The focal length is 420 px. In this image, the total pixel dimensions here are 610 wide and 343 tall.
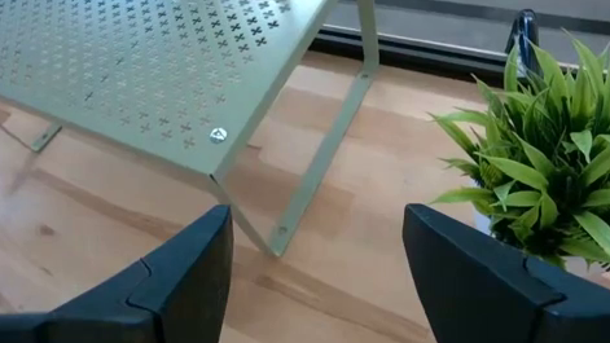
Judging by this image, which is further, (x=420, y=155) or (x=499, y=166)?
(x=420, y=155)

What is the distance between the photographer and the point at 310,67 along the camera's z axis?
42.4cm

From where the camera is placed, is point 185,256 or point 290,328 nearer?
point 185,256

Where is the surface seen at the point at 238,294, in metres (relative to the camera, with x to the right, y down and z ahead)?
(-0.050, 0.092, 0.316)

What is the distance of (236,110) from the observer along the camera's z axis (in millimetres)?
227

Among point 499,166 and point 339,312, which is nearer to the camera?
point 499,166

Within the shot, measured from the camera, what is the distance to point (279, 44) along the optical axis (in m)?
0.247

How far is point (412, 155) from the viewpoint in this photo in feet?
1.151

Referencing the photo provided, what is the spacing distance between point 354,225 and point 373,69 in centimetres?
16.1

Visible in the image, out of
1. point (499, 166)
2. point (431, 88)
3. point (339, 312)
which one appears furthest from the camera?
point (431, 88)

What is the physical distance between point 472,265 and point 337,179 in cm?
27.4

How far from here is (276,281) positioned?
1.037ft

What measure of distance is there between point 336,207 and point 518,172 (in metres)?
0.172

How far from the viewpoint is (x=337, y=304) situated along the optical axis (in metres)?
0.300

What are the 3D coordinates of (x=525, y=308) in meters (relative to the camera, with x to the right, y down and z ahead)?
(0.033, 0.020, 0.065)

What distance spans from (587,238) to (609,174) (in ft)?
0.095

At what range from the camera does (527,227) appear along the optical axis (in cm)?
19.9

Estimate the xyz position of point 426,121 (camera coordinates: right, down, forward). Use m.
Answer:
(0.104, -0.044, 0.366)

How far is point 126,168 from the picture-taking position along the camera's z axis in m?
0.399

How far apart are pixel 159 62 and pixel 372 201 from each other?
0.615 feet

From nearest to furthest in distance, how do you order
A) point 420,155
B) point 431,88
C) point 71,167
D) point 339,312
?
point 339,312 < point 420,155 < point 431,88 < point 71,167

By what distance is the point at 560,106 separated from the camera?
195 millimetres

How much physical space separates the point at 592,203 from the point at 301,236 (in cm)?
19.8
